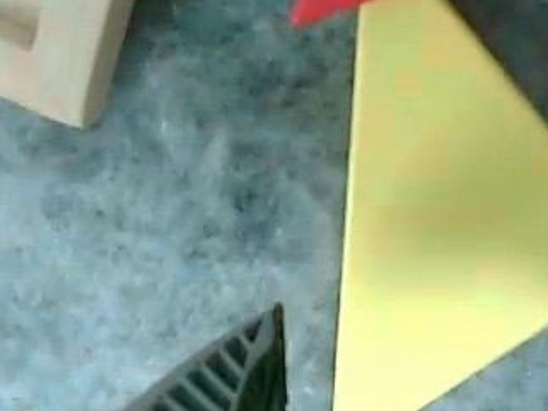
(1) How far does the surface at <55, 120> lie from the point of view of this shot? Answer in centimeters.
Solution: 12.8 cm
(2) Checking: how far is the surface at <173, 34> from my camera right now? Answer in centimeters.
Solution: 11.9 cm
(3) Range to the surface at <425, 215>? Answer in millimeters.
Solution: 120 mm
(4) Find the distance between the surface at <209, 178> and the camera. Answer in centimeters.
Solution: 12.6 cm
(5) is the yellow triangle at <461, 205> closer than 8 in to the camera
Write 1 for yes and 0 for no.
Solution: 1
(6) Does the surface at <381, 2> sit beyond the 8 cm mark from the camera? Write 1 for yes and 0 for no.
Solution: 1
